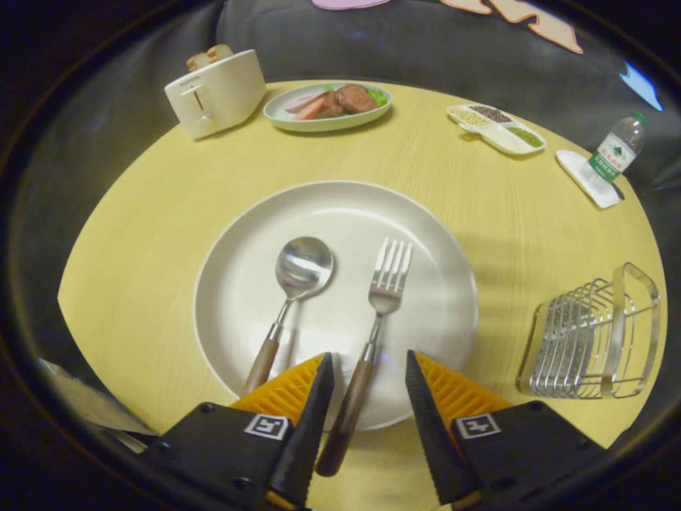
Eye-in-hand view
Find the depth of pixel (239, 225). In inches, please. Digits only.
8.0
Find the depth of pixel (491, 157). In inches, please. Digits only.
10.7
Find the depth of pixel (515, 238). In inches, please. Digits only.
8.4
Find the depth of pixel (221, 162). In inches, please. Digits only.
12.4
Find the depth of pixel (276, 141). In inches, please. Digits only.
12.5
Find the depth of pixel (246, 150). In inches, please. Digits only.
12.5
